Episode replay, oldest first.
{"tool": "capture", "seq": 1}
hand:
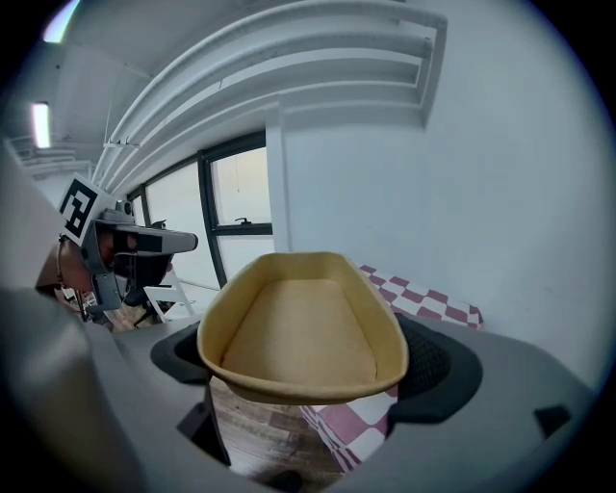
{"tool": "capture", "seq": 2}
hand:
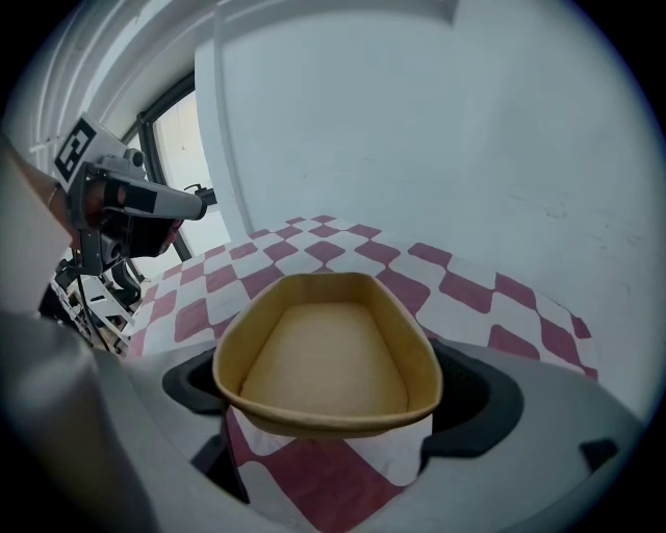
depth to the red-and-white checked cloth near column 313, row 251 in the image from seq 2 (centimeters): 33.7
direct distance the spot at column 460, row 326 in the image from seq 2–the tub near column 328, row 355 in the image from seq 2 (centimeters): 16.5
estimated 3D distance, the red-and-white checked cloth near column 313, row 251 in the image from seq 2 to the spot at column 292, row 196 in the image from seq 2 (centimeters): 37.1
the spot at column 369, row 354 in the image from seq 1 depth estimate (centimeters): 9.7
